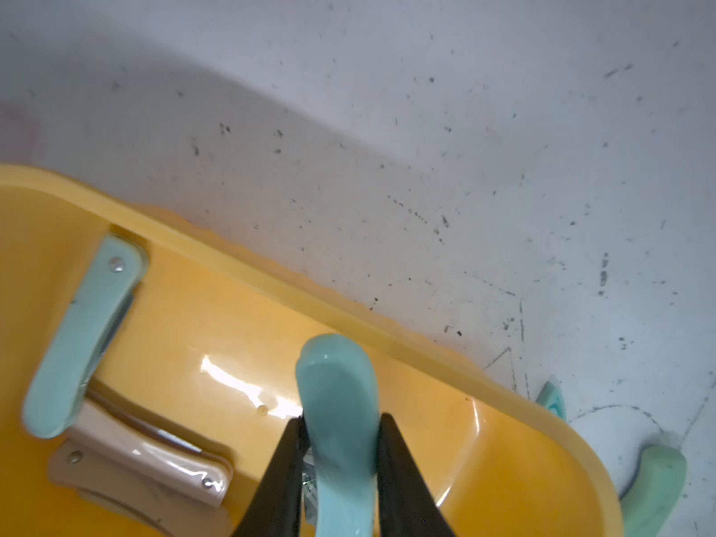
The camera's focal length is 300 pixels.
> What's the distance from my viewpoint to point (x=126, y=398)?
Its depth is about 152 mm.
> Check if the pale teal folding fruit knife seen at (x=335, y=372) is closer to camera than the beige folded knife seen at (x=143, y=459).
Yes
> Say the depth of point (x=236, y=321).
The camera is 148 mm from point (x=236, y=321).
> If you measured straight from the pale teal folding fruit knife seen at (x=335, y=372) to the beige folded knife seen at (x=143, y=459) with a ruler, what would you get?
I get 136 mm.
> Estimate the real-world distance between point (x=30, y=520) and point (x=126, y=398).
They're about 55 mm apart.
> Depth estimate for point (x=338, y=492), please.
I'd say 92 mm.
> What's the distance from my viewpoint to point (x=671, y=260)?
The depth is 156 mm.
